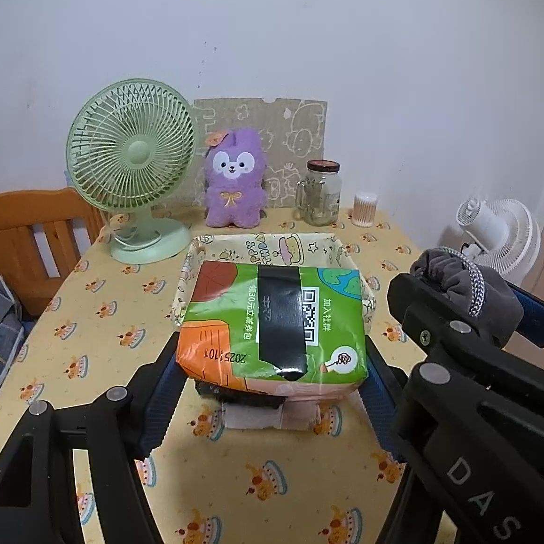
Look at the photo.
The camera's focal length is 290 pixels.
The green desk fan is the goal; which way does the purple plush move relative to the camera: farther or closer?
Closer

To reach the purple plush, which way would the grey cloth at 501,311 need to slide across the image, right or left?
Left

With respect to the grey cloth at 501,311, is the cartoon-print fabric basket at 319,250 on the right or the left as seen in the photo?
Left

